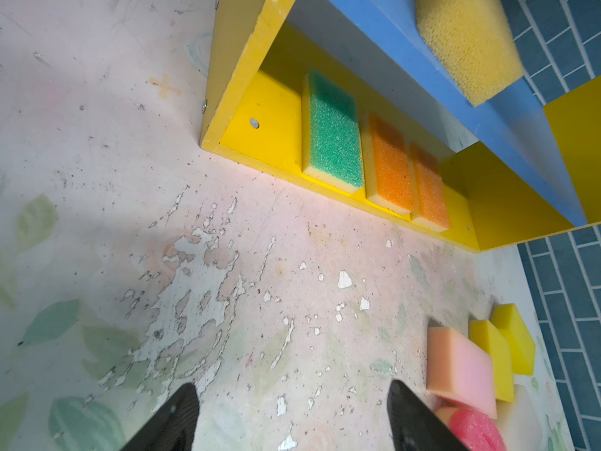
Would someone who claims the pink sponge at pixel 458,363 lies left of the image centre be mistaken?
Yes

If this photo were printed on thin paper and viewed through the back against a light, would the yellow sponge at pixel 463,29 appear to the right or left of the green sponge at pixel 331,129?
Left

If this picture were rotated 180 degrees, would the pink sponge at pixel 458,363 end up to the right or left of the green sponge at pixel 331,129?
Left

Comparing closeness to the camera, which of these claims is a mistake: the yellow sponge at pixel 463,29 is nearer or the pink sponge at pixel 458,363 is nearer?
The pink sponge is nearer

Suppose the yellow sponge at pixel 463,29 gets bumped leftward in the photo. Does that move it toward the centre?
Yes

